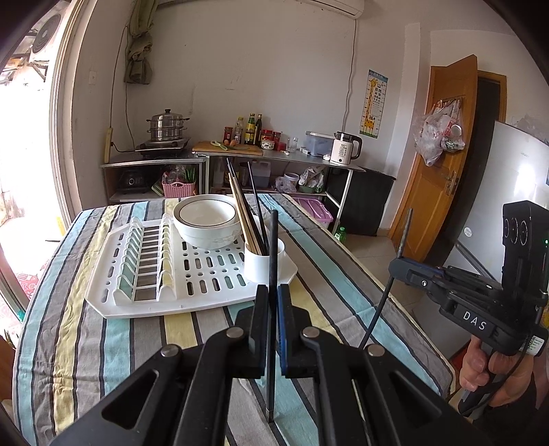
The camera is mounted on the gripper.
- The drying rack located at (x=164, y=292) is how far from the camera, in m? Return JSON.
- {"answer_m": 0.283}
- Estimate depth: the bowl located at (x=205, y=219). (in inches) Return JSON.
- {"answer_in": 17.3}
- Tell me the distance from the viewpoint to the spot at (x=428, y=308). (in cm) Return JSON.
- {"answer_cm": 104.1}
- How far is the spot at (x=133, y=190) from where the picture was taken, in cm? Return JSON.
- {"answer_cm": 122.7}
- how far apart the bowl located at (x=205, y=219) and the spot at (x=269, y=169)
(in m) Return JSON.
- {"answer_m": 1.268}
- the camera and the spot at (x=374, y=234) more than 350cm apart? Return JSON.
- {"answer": false}
